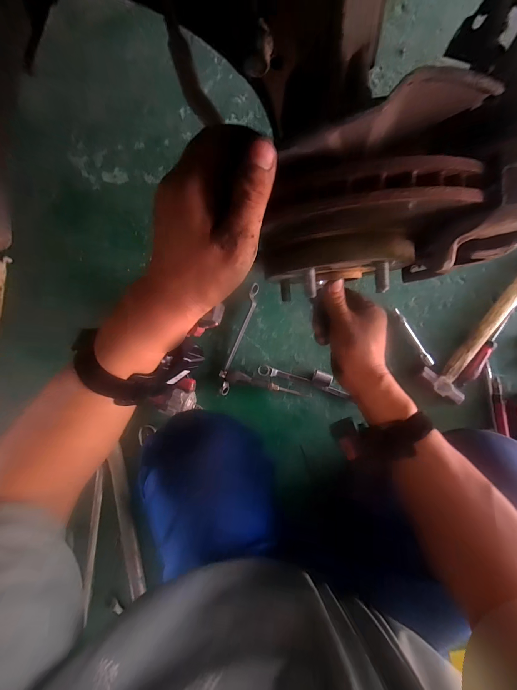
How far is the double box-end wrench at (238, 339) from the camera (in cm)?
65.1
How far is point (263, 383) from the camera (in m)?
0.64
